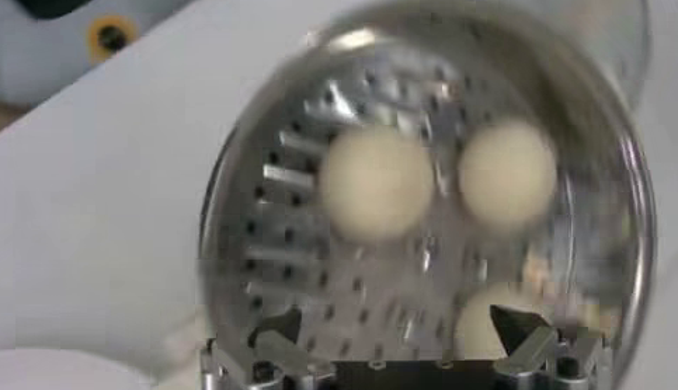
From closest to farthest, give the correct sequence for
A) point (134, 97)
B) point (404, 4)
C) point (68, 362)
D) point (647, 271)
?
point (404, 4) → point (647, 271) → point (68, 362) → point (134, 97)

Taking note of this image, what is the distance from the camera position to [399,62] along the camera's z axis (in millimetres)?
328

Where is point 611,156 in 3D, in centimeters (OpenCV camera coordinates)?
(19.4, -2.8, 31.3)

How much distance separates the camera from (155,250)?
0.423 metres

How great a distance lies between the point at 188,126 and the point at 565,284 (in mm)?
352

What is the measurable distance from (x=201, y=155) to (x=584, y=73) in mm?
323

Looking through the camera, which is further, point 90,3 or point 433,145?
point 90,3

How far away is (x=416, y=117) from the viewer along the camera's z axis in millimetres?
335

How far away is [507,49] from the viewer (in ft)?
1.034

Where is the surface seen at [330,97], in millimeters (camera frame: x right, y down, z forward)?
(-5, -65, 316)

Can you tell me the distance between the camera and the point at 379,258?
0.323 m

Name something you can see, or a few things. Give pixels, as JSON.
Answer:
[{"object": "steamer", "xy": [228, 227]}]

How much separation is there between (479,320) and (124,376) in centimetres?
29.2

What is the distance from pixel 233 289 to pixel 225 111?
0.678ft

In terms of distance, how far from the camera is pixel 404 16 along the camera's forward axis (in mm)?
262

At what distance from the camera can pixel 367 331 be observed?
0.320 m

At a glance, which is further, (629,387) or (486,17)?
(629,387)

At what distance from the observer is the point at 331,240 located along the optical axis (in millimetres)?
313
